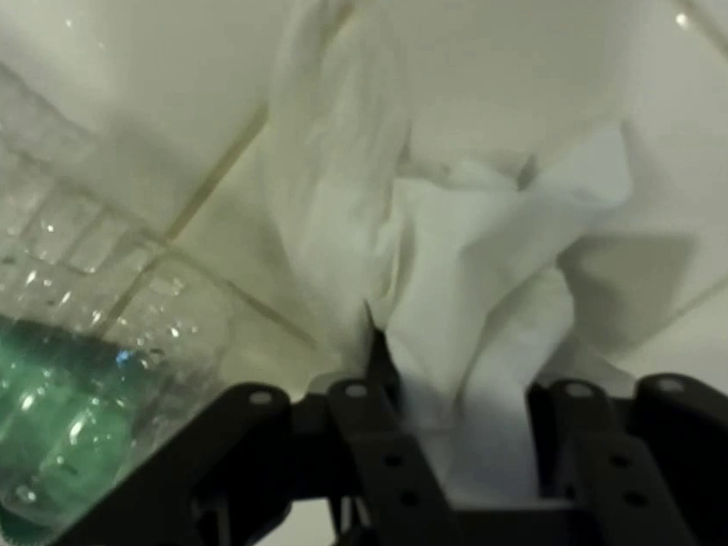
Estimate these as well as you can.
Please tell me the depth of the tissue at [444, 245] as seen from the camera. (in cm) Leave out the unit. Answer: 13.7
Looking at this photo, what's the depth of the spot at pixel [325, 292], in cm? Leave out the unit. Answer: 14.5
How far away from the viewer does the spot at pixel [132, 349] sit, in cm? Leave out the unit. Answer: 15.8
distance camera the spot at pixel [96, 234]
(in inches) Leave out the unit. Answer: 5.9
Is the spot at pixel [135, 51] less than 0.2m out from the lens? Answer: yes
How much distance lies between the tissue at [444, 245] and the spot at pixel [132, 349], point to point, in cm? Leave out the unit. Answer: 8.3
